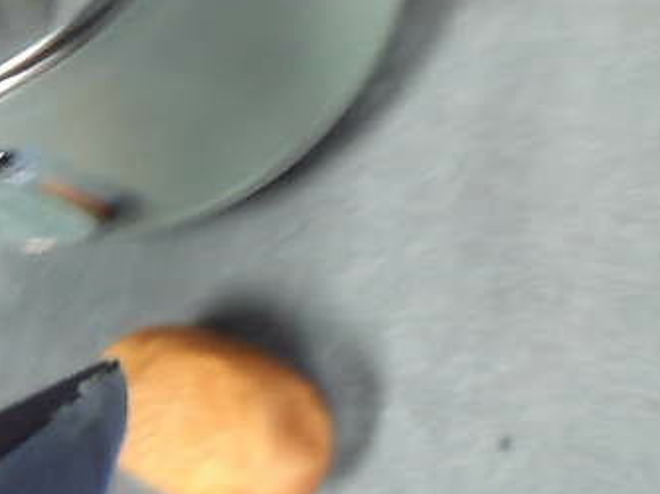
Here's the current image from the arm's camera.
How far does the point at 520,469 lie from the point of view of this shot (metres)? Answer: about 0.309 m
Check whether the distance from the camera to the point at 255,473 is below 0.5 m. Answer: yes
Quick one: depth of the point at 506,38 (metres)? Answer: about 0.346 m
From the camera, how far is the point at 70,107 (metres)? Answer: about 0.270 m
